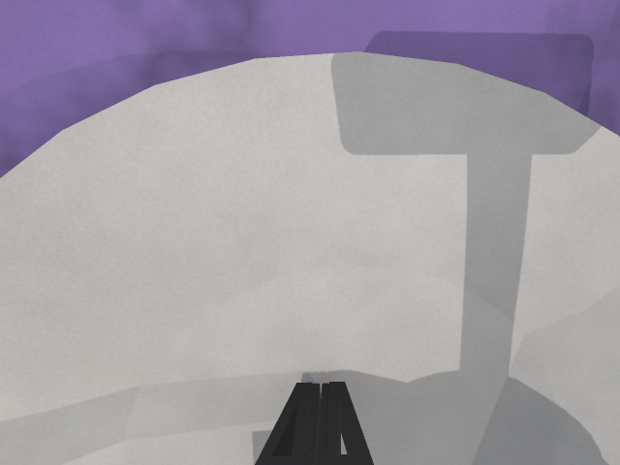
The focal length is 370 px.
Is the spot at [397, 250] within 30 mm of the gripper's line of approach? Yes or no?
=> No.
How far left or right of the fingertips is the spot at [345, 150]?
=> Right by 8 mm.
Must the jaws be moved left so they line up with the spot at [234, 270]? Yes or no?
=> Yes.
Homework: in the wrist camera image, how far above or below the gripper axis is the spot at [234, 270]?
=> Up by 41 mm.
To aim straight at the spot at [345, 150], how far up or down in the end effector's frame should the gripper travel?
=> Up by 73 mm.
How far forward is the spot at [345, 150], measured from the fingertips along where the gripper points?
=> 11 mm.
